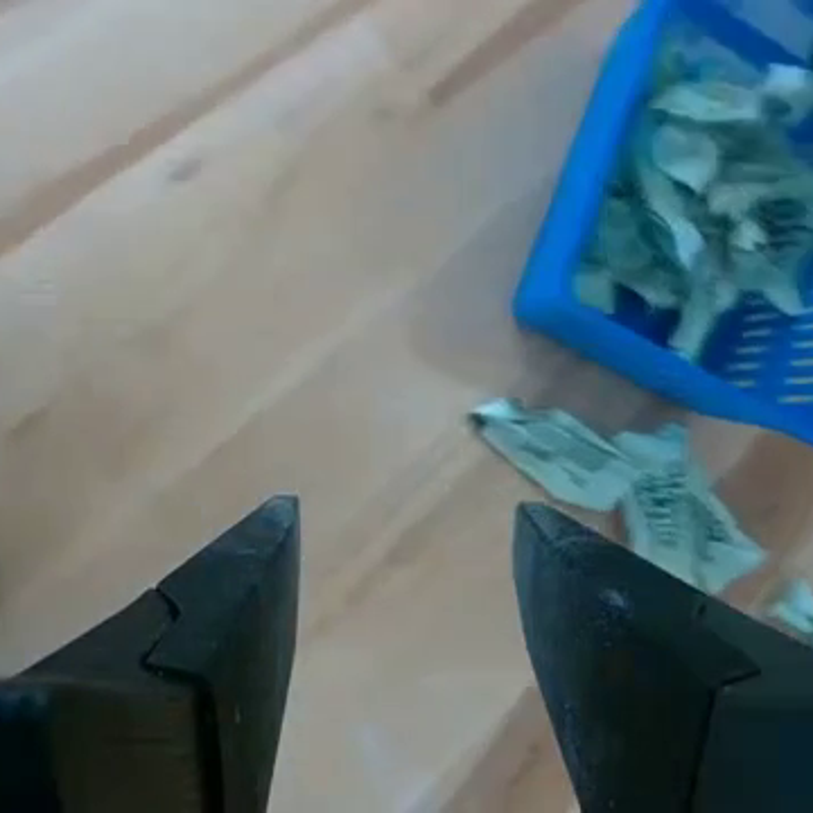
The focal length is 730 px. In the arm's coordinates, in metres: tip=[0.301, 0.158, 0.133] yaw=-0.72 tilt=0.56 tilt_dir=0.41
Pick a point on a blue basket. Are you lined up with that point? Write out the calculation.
Blue basket: at (780, 376)
Going straight down, the gripper lands at: (276, 533)
Gap right in the picture ≈ 0.174 m
Gap up in the picture ≈ 0.053 m
Picture right, in the arm's axes = (cos(yaw), sin(yaw)) = (cos(-0.72), sin(-0.72)) = (0.752, -0.659)
Picture up, in the arm's axes = (-sin(yaw), cos(yaw)) = (0.659, 0.752)
Move = gap right × picture right + gap up × picture up = 0.174 × (0.752, -0.659) + 0.053 × (0.659, 0.752) = (0.166, -0.075) m
Target = tip + move = (0.301, 0.158) + (0.166, -0.075) = (0.467, 0.083) m
Distance to move = √(0.166² + (-0.075)²) = 0.182 m
Lined up (within 0.02 m)? 0.182 ≥ 0.02, so no
